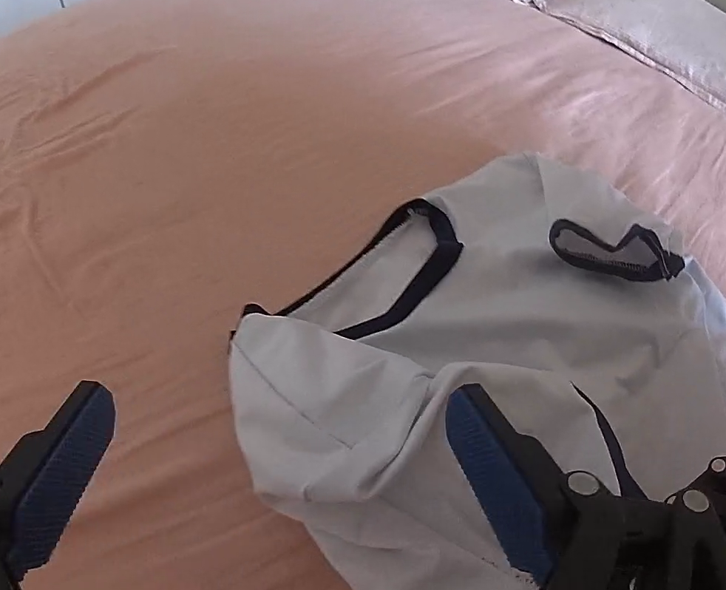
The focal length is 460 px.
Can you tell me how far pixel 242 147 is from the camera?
1.196 feet

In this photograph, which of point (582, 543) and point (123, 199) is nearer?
point (582, 543)

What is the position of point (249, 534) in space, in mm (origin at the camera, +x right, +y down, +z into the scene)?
(-49, 116, 192)

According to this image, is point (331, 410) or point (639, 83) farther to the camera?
point (639, 83)

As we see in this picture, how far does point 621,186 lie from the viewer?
356 mm

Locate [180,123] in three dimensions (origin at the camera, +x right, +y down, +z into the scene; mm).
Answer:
(-170, -164, 386)

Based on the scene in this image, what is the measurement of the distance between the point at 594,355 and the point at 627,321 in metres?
0.035

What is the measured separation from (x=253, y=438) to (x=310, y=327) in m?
0.061

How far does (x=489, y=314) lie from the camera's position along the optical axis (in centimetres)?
24.2

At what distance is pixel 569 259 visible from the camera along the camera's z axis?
0.255 metres

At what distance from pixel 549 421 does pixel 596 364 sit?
7.3 cm

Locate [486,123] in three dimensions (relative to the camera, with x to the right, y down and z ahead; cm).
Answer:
(12.1, -15.7, 39.8)

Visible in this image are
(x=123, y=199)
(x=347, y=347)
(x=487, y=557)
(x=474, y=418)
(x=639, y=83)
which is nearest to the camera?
(x=474, y=418)

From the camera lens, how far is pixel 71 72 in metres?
0.474

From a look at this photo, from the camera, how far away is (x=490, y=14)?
59.2cm

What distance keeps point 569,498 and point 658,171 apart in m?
0.424

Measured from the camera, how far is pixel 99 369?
9.35 inches

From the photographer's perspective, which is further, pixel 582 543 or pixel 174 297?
pixel 174 297

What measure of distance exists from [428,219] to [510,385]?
0.169 metres

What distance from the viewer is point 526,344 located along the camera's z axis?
0.233 m

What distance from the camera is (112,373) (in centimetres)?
23.7

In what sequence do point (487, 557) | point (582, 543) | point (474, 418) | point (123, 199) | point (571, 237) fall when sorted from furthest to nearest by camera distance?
point (123, 199) > point (571, 237) > point (487, 557) > point (474, 418) > point (582, 543)

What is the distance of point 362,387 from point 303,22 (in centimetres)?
54.6
